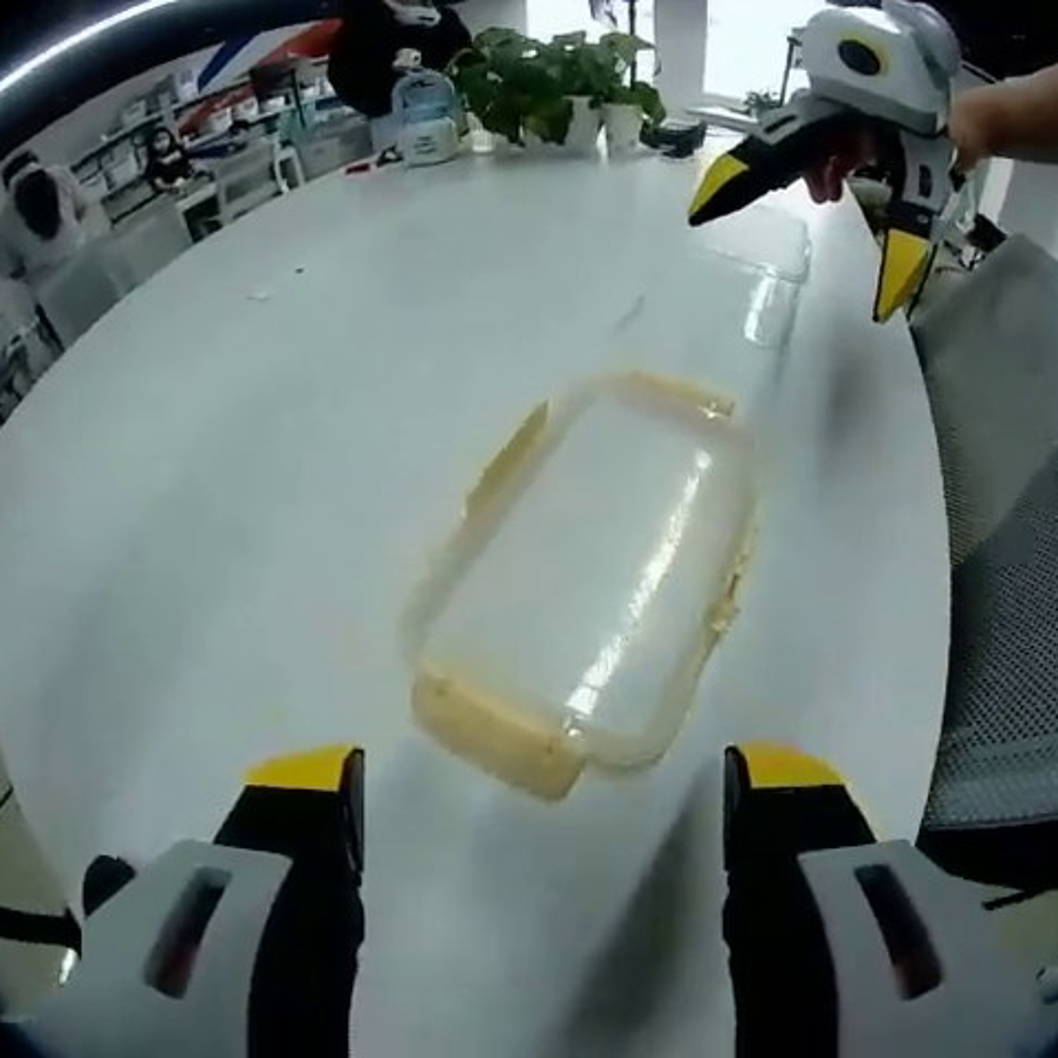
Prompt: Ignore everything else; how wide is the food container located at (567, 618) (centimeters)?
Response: 11.3

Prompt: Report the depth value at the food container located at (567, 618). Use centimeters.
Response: 16.9

